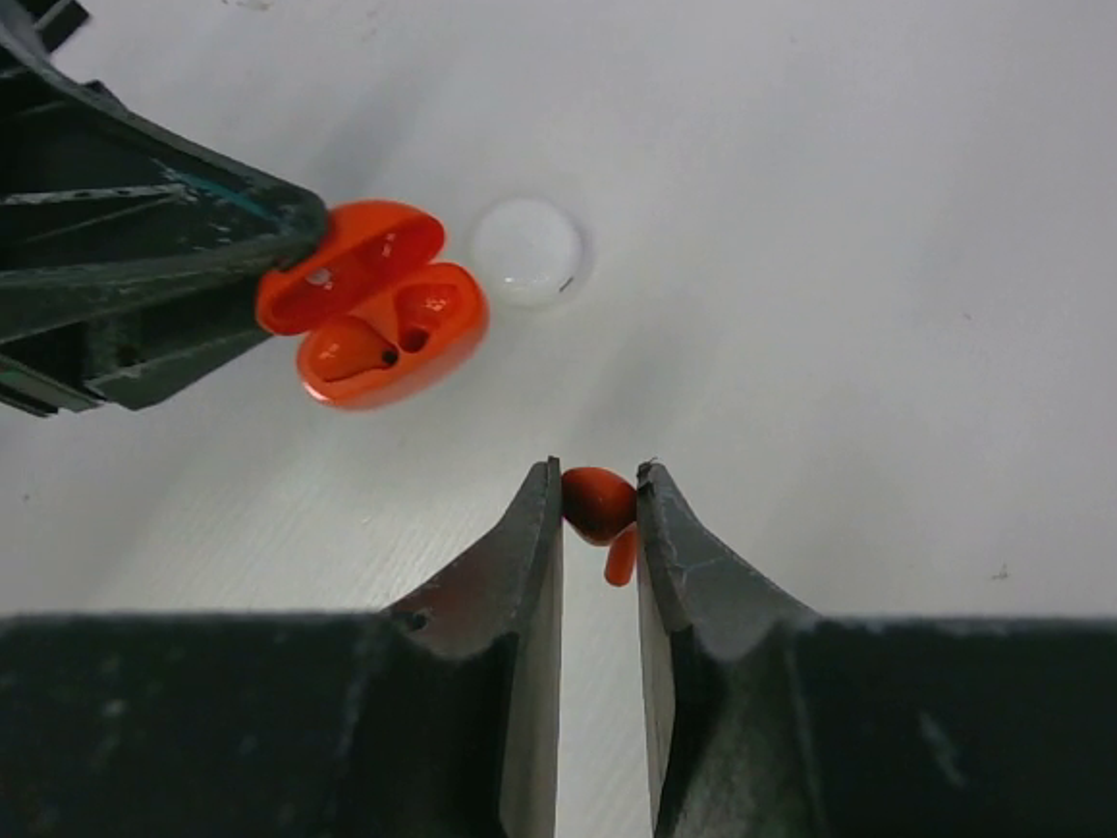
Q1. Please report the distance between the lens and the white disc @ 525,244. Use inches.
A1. Approximately 12.6 inches

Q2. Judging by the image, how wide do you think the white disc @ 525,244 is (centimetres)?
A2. Approximately 4.8 centimetres

